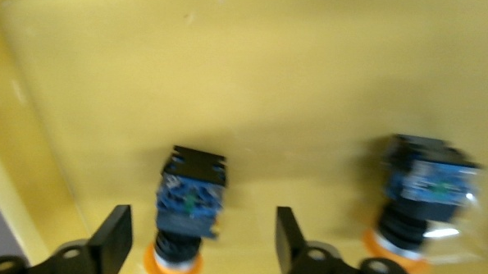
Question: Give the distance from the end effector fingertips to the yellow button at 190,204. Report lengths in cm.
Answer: 1.5

